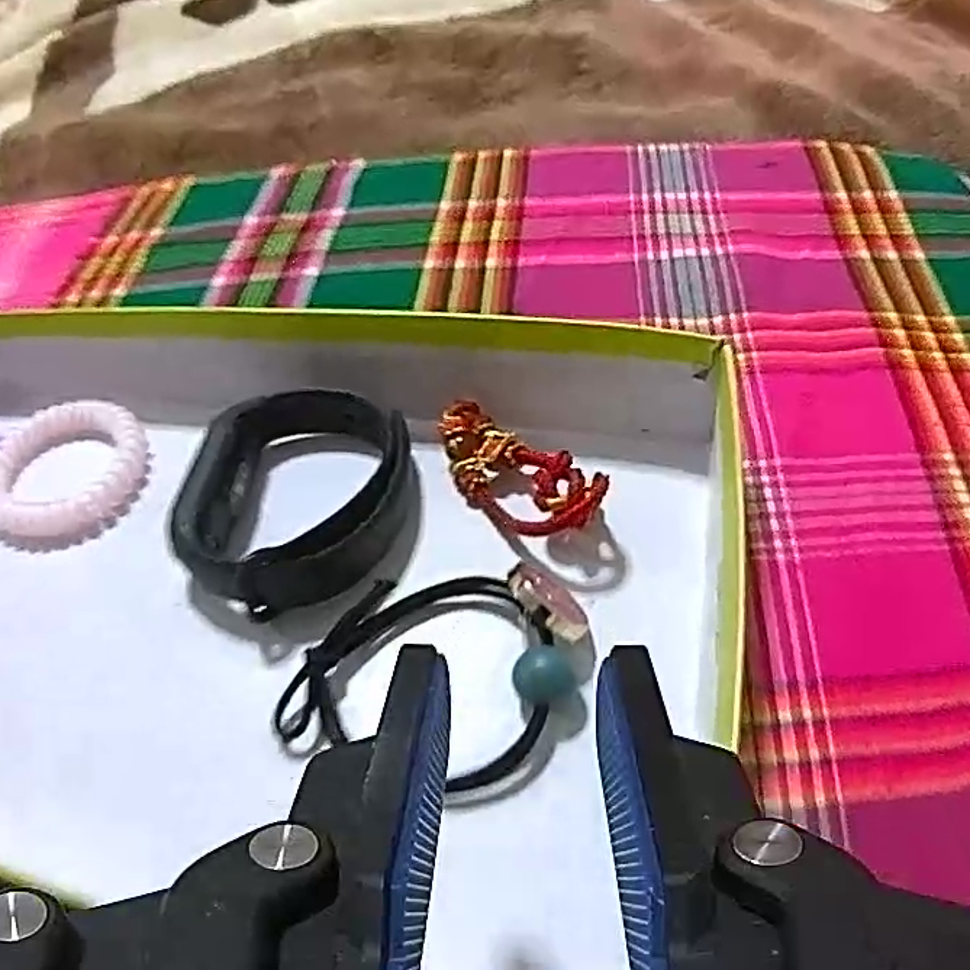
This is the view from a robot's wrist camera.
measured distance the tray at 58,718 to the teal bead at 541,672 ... 113mm
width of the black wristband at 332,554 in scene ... 60mm
